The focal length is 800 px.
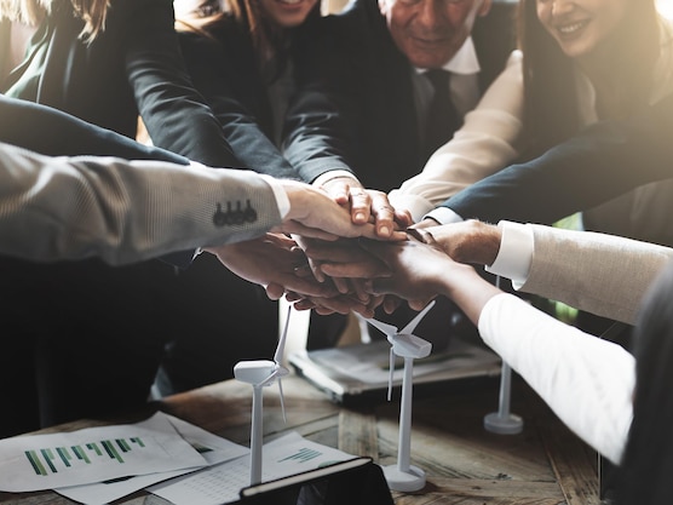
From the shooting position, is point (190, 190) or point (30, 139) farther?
point (30, 139)

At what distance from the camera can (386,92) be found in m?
1.63

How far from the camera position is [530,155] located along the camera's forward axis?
1.67 metres

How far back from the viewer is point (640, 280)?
1224 millimetres

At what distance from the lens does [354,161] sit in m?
1.56

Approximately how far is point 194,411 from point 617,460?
2.55 ft

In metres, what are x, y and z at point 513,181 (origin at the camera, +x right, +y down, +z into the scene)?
(0.35, -0.14, 1.58)

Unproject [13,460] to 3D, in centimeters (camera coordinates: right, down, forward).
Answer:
(-46, 30, 115)

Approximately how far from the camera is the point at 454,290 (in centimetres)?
109

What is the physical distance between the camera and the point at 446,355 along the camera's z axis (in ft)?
5.34

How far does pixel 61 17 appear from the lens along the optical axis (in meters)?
1.31

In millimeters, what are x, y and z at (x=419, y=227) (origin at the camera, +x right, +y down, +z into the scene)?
(147, -45, 1426)

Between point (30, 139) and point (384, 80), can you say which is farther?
point (384, 80)

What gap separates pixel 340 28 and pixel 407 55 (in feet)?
0.53

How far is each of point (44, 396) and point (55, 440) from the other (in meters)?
0.22

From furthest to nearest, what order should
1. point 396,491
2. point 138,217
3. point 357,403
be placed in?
point 357,403, point 396,491, point 138,217

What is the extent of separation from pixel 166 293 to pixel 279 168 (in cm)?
36

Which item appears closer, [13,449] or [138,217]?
[138,217]

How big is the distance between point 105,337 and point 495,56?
0.98m

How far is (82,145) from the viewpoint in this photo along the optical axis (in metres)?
1.25

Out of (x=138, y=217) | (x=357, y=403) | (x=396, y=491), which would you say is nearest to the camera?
(x=138, y=217)

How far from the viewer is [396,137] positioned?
1.63m

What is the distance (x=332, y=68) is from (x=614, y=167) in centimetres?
61
